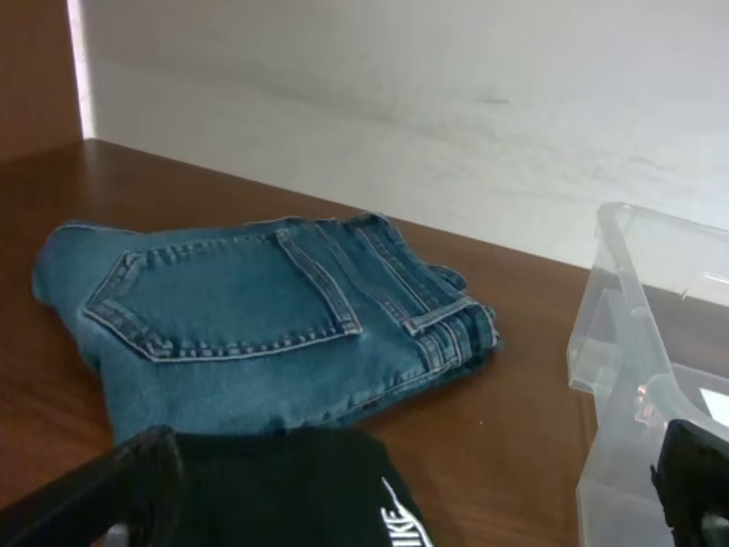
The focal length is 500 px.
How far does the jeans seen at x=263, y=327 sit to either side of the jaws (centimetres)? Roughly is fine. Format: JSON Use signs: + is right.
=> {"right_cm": -10}
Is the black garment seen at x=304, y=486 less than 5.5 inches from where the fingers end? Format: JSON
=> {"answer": false}
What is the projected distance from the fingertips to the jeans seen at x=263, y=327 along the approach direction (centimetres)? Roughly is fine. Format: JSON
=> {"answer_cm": 19}
